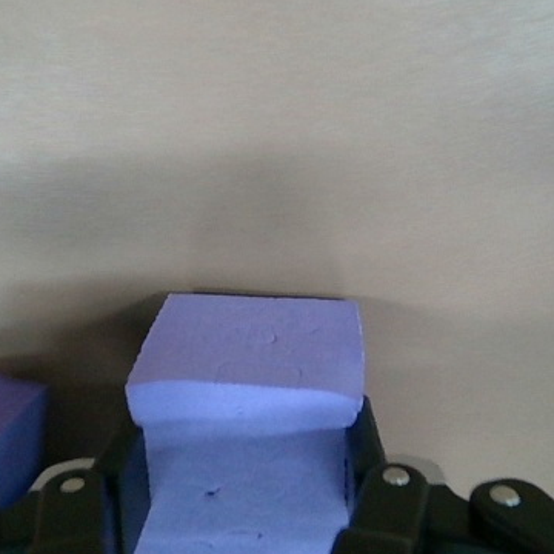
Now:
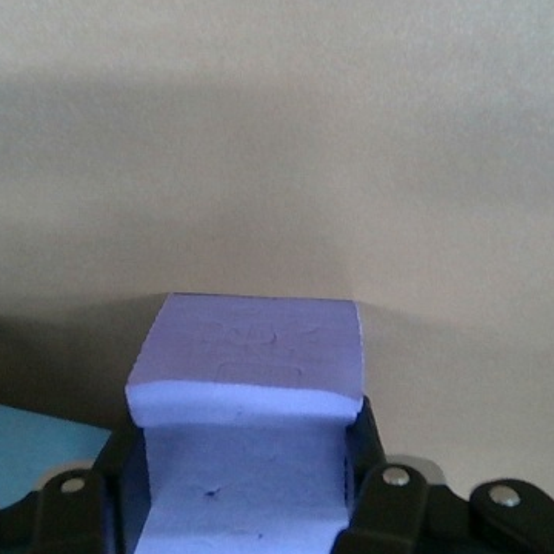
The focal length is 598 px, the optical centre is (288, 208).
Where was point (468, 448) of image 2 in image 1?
hidden
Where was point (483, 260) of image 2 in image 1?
[480, 363]
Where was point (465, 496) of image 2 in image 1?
on the gripper
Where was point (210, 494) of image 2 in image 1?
moved
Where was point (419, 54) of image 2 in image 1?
[382, 191]
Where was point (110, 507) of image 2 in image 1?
on the gripper
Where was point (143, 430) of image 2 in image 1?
on the gripper
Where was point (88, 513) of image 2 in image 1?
on the gripper
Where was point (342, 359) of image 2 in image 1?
moved
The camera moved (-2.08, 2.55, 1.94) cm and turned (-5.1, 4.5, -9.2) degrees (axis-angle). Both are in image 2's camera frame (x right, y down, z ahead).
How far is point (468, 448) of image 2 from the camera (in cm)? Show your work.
Same point in image 1: hidden, so can't triangulate
Depth by eye ≈ 20.3 cm
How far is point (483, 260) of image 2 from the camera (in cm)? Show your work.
Same point in image 1: (480, 363)
Lens distortion: small
Corrected for the turn = (480, 363) rotated by (5.1, -4.5, 9.2) degrees = (404, 329)
Parallax in x = 404 - 483 = -79 px
Pixels from centre = 404 - 288 = 116 px
Depth = (focal length × move right - pixels from centre × move ahead) / parallax = (598 × (-2.08) - 116 × 1.94) / (-79) = (-1243.84 - 225.04) / (-79) = -1468.88 / (-79) = 18.6 cm
